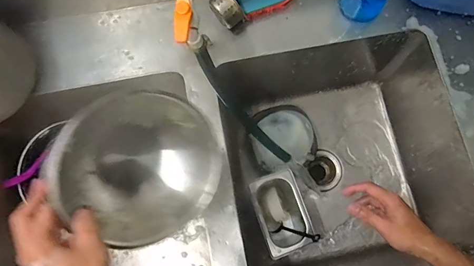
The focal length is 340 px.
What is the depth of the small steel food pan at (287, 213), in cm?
83.4
